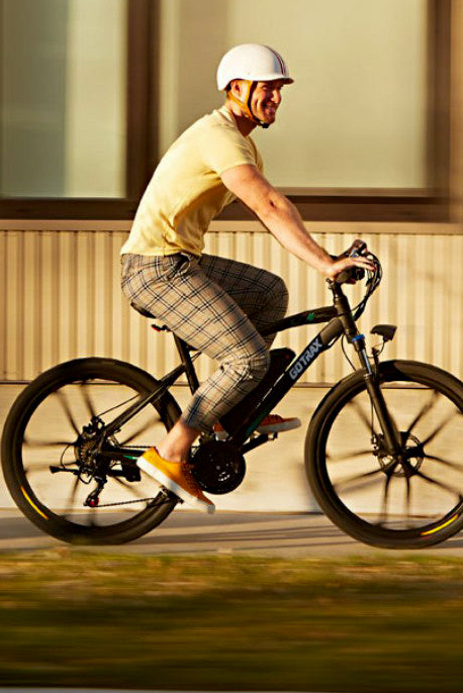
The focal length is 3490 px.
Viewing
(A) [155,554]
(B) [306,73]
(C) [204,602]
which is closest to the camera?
(C) [204,602]

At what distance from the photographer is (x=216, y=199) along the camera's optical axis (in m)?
13.7

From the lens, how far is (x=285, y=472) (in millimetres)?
16361

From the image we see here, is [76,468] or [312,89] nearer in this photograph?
[76,468]

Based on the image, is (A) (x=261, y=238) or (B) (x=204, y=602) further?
(A) (x=261, y=238)

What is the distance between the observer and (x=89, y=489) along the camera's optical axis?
14759 millimetres

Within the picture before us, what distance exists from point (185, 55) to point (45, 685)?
25.8 ft

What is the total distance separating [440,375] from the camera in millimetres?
13797

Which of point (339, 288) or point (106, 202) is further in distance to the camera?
point (106, 202)

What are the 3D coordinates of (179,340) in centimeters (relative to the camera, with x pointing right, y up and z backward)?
(-21, 2, -1384)

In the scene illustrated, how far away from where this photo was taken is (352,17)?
1682cm

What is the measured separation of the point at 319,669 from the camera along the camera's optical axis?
9776 mm

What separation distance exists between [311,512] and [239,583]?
385 centimetres

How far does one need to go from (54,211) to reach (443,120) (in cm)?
193

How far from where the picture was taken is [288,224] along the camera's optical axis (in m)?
13.3

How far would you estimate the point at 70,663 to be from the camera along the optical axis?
9.92m

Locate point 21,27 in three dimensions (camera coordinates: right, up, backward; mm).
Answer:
(-1023, 1555, -16996)

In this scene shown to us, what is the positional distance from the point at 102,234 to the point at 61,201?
0.38 metres

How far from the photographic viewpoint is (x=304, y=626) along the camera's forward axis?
10947mm

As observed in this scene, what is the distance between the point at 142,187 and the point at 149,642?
6685mm

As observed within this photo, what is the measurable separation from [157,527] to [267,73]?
8.87 feet

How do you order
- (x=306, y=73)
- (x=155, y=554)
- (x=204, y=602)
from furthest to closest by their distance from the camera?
(x=306, y=73) > (x=155, y=554) > (x=204, y=602)

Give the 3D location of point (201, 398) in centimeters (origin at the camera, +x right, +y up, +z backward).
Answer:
(-12, -20, -1345)
